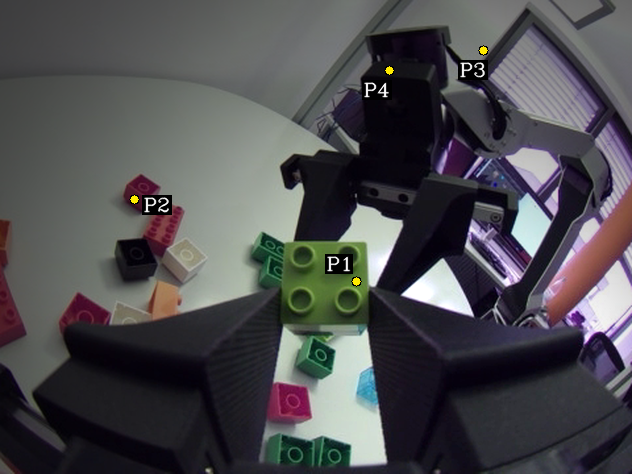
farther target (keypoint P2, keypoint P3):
Keypoint P3.
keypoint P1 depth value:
11 centimeters.
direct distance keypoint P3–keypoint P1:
239 centimeters.
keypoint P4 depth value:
15 centimeters.
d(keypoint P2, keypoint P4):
28 centimeters.
